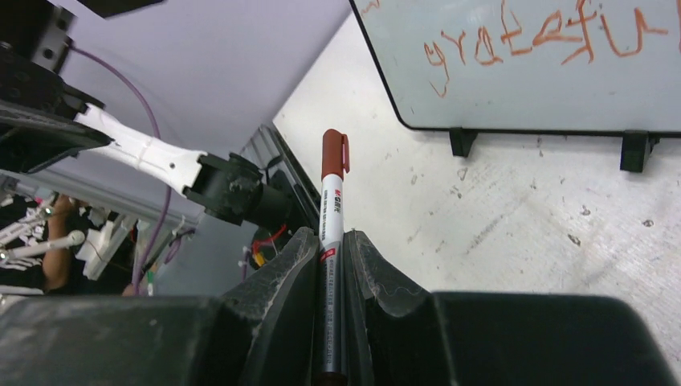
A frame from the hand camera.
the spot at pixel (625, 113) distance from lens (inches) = 9
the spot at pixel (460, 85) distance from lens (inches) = 13
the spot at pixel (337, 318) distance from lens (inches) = 4
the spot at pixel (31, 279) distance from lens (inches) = 53
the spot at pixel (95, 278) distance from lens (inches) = 54
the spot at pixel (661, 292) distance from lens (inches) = 9
